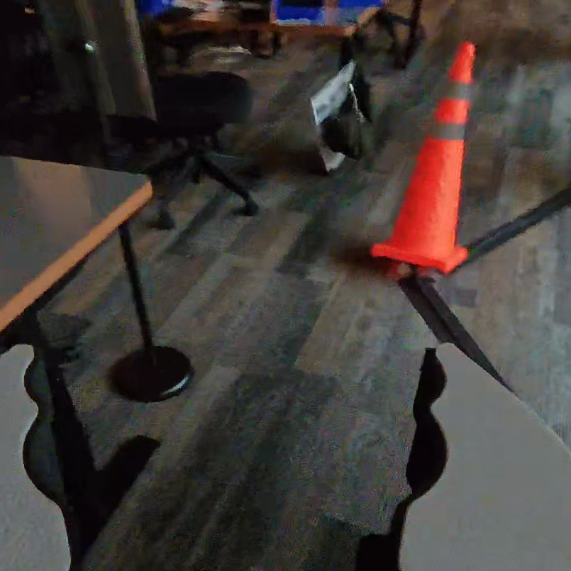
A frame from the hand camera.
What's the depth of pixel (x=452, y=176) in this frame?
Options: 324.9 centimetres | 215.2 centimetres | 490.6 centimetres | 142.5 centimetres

215.2 centimetres

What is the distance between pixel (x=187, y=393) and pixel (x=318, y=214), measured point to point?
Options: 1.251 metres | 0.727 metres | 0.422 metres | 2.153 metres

1.251 metres

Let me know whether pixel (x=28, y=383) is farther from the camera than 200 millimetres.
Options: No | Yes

No

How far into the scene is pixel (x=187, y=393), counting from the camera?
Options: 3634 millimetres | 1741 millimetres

1741 millimetres

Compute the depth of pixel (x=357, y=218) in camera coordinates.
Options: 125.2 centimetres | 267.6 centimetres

267.6 centimetres

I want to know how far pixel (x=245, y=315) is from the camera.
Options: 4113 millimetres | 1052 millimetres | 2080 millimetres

2080 millimetres

